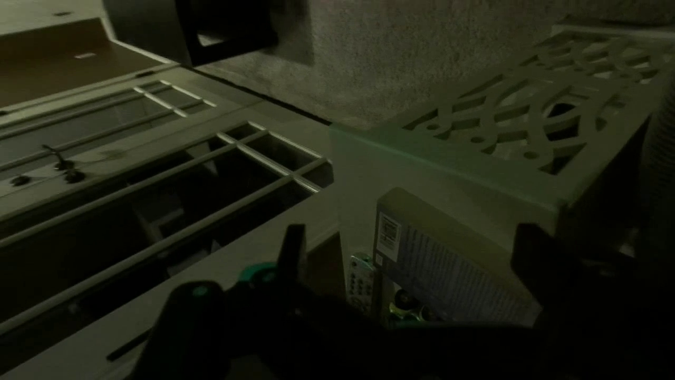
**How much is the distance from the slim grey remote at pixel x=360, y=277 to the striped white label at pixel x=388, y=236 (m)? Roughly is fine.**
0.13 meters

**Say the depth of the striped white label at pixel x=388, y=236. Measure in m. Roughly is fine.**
0.40 meters

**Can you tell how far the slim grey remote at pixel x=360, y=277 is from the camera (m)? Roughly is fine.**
0.51 meters

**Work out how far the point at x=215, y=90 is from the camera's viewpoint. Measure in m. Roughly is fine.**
1.96 meters

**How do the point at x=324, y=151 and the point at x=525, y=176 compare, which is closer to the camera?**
The point at x=525, y=176

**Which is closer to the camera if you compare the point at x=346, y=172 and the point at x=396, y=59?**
The point at x=346, y=172

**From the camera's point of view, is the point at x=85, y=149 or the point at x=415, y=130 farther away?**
The point at x=85, y=149

